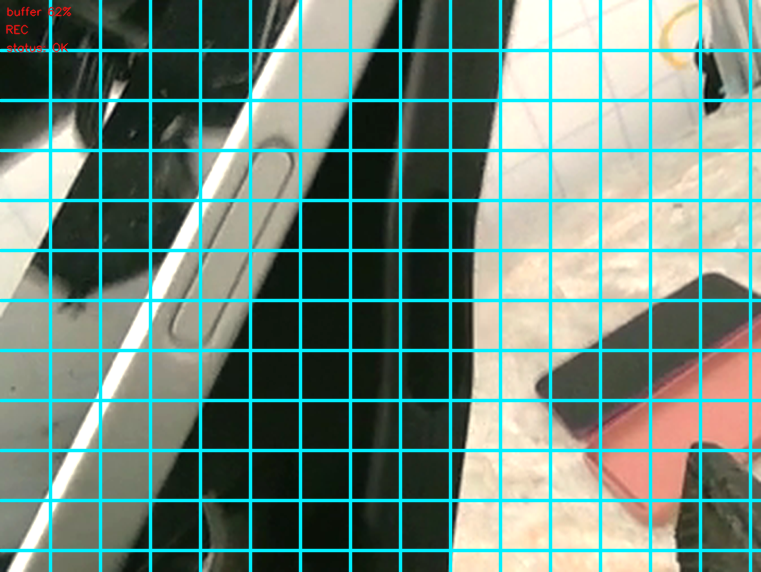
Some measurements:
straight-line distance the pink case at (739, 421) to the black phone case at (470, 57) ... 0.44 m
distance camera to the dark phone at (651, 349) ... 0.55 m
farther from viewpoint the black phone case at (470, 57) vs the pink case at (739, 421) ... The pink case
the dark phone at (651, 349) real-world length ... 0.14 m
